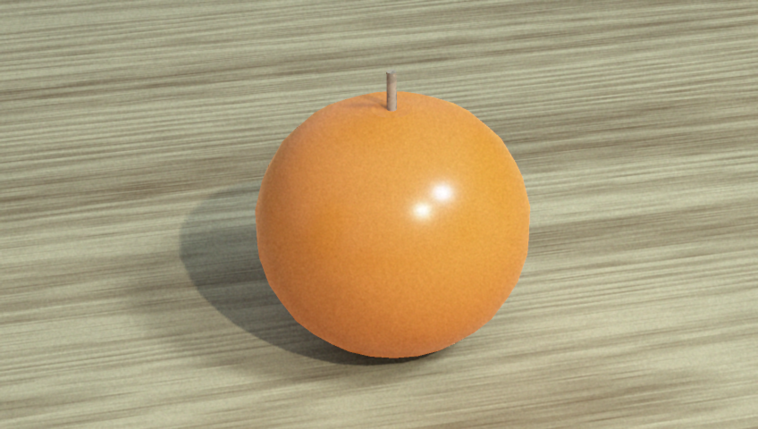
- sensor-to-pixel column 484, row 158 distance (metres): 0.377
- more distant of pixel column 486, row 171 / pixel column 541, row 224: pixel column 541, row 224
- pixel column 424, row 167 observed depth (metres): 0.367
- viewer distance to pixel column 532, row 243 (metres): 0.453
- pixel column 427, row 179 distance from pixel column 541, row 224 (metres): 0.104
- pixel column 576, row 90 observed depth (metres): 0.545
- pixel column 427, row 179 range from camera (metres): 0.366
